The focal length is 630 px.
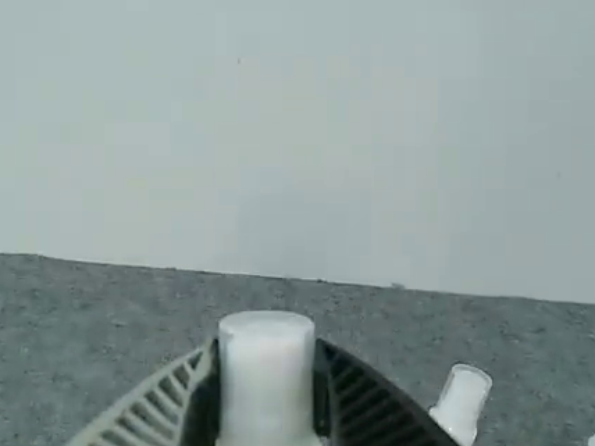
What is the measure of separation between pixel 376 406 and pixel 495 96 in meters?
0.371

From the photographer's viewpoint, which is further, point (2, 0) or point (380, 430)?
point (2, 0)

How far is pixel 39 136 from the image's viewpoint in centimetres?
42.1

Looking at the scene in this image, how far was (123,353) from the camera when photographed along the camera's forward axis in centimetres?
39.0

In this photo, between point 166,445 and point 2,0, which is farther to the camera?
point 2,0

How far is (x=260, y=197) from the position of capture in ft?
1.497

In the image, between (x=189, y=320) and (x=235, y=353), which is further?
(x=189, y=320)

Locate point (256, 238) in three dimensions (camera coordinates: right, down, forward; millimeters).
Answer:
(-31, 12, 472)

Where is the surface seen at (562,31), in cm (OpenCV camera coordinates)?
(17.1, -12.3, 41.3)

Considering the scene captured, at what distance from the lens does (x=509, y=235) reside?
1.626 ft

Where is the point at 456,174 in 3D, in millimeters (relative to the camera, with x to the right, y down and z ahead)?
(117, -36, 463)

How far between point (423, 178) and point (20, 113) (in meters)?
0.278

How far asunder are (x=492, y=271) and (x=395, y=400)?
1.421 feet

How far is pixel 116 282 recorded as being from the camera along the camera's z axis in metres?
0.442

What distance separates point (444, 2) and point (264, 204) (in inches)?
7.07

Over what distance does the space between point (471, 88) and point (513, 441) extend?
0.767ft

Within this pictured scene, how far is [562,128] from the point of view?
45.0cm

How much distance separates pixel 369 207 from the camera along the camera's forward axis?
47.0 cm

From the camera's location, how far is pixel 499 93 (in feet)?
1.421

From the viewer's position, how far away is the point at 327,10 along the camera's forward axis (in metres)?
0.395

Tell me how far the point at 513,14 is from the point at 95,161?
0.950 ft
